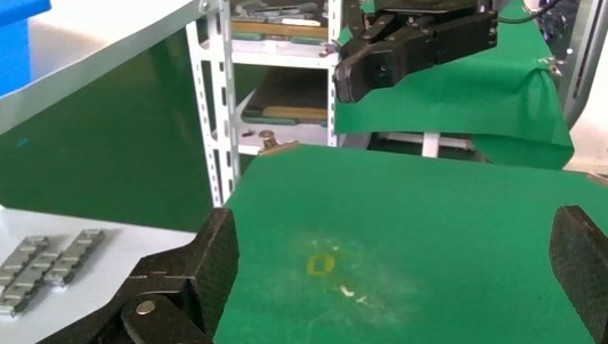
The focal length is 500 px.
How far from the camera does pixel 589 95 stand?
1.749 m

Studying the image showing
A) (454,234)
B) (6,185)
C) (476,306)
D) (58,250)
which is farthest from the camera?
(6,185)

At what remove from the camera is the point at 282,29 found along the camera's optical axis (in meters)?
1.746

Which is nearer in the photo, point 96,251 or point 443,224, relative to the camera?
point 443,224

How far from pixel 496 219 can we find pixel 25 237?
753 mm

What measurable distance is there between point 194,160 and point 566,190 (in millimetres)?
1910

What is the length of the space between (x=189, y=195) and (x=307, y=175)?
1493 millimetres

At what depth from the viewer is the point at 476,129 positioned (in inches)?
54.67

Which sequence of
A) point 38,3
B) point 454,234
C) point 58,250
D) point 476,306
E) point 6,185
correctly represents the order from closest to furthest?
point 38,3 → point 476,306 → point 454,234 → point 58,250 → point 6,185

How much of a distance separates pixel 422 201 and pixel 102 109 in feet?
8.242

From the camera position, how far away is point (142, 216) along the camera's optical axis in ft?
6.755

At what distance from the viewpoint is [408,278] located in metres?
0.575

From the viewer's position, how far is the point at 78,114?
9.216 ft

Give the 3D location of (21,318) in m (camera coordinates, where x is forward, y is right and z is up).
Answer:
(0.714, -0.385, -0.202)

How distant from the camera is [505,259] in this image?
59.9 centimetres

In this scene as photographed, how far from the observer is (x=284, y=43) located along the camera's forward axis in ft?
5.718

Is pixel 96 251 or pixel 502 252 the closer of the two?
pixel 502 252

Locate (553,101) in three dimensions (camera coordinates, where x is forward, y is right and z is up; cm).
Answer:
(128.6, 67.7, 19.1)

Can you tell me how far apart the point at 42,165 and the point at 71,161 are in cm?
11.6

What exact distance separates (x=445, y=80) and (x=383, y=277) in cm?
91.4

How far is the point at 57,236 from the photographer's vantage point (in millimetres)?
854

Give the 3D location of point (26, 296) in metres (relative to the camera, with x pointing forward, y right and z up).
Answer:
(0.728, -0.384, -0.175)

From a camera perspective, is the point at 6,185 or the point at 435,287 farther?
the point at 6,185
